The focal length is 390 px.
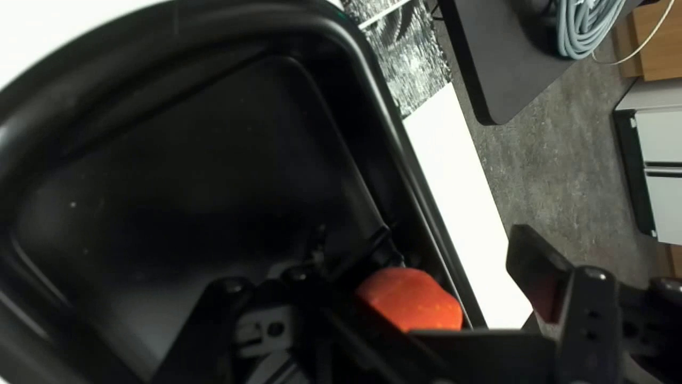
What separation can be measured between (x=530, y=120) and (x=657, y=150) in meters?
1.027

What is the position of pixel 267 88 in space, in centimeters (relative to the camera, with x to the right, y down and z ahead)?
(-3.1, -4.3, 16.1)

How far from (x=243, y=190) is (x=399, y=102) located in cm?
9.5

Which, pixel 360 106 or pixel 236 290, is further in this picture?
pixel 360 106

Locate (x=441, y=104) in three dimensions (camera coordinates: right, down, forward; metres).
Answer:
(0.056, -0.051, 0.223)

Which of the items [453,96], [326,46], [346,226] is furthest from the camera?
[453,96]

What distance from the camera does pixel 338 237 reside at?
0.624 feet

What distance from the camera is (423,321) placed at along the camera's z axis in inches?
6.29

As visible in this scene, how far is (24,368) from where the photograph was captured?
0.339 feet

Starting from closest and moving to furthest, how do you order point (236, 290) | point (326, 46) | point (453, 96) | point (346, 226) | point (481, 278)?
point (236, 290) < point (326, 46) < point (346, 226) < point (453, 96) < point (481, 278)

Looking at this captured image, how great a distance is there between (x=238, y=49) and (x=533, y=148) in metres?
1.897

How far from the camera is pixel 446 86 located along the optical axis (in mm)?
224

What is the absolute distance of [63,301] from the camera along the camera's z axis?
0.427 ft

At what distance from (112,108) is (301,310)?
7.9 cm

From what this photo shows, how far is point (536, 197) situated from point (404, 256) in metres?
1.865

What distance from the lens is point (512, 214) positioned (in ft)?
5.772

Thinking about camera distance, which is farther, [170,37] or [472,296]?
[472,296]

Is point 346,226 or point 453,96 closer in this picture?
point 346,226

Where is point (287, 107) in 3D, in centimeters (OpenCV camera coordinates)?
(-2.4, -3.7, 16.7)

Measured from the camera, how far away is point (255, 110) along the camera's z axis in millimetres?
160

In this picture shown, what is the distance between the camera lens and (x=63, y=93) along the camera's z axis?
0.335 feet

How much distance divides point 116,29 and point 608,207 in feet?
8.925

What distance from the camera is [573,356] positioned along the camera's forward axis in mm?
78
